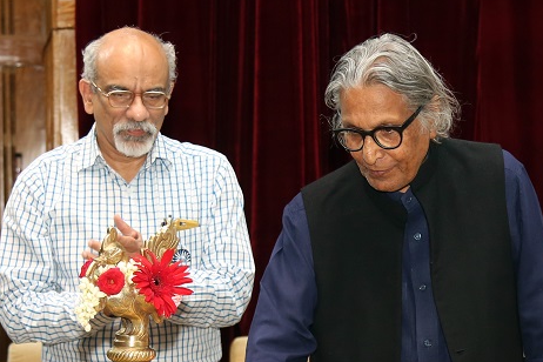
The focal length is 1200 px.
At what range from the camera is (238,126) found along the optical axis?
4593 mm

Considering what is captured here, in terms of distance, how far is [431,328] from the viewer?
7.22 ft

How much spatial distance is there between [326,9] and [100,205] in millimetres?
2164

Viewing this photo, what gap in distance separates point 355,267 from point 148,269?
1.60ft

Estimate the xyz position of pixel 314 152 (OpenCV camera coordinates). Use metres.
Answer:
(0.17, -0.11, 4.62)

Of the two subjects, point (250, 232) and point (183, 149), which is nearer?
point (183, 149)

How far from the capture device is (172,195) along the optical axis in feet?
8.83

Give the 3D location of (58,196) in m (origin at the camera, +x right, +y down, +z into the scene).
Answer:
(-0.46, 0.03, 2.63)

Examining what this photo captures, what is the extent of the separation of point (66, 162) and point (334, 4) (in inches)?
86.5

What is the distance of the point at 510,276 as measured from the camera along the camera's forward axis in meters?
2.25

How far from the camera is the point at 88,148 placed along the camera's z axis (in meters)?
2.70

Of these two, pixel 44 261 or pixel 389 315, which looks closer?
pixel 389 315

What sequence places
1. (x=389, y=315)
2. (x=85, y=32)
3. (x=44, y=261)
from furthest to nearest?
(x=85, y=32) > (x=44, y=261) > (x=389, y=315)

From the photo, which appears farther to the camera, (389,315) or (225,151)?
(225,151)

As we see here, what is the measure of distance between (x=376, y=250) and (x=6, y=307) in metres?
0.81

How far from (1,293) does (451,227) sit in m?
0.98

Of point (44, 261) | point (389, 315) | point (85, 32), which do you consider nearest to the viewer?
point (389, 315)

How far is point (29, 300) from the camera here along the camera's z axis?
8.13 feet

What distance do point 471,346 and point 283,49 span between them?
2.55 metres

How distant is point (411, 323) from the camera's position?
2.21 meters

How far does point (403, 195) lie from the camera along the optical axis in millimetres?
2297

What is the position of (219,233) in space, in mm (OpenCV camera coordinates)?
(-116, 117, 2681)

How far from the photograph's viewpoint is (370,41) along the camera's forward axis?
2280 mm
